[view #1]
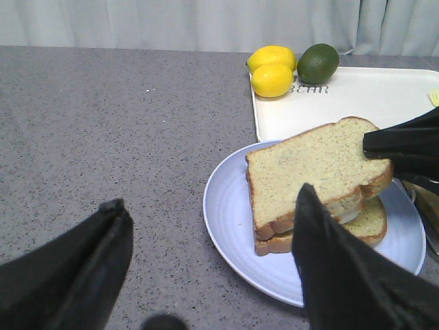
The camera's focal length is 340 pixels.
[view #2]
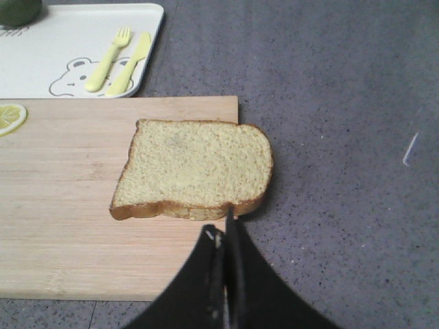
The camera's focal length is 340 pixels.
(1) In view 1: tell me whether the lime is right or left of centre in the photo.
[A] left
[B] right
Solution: B
